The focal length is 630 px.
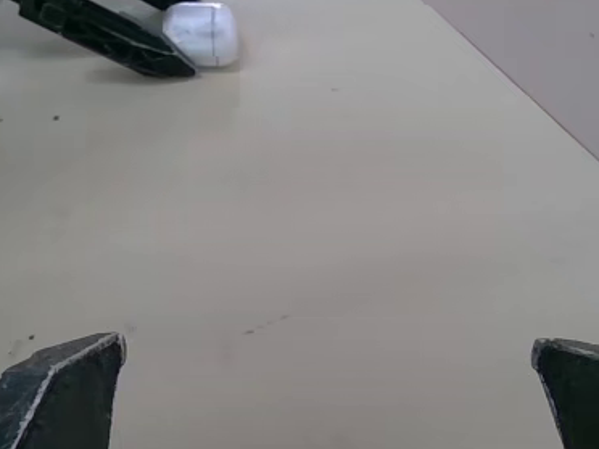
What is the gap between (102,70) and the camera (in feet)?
1.204

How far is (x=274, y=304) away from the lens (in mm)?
252

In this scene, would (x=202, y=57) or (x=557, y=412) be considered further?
(x=202, y=57)

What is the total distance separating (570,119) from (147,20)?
0.857ft

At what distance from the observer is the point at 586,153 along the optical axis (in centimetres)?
34.7

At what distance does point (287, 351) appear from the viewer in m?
0.235

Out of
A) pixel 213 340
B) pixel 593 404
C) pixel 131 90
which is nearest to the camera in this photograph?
pixel 593 404

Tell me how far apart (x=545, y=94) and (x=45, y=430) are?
37.7 centimetres

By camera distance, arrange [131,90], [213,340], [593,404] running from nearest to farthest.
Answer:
[593,404] < [213,340] < [131,90]

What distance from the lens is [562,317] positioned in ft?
0.854

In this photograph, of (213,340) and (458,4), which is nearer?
(213,340)

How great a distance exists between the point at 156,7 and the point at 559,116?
254mm

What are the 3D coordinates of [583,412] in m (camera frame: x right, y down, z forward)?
(0.040, 0.026, 0.086)

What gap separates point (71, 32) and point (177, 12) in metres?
0.064

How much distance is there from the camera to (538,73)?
402 millimetres

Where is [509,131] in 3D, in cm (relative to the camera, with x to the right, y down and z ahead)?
(11.6, -5.1, 35.5)

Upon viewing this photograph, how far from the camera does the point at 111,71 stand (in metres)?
0.367

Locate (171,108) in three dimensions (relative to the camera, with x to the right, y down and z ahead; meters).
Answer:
(-0.069, -0.062, 0.346)

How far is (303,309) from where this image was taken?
25.1cm

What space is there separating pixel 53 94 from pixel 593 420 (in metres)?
0.330

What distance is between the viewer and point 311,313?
0.250m

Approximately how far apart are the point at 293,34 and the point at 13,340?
0.263 metres

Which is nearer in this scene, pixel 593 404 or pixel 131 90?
pixel 593 404
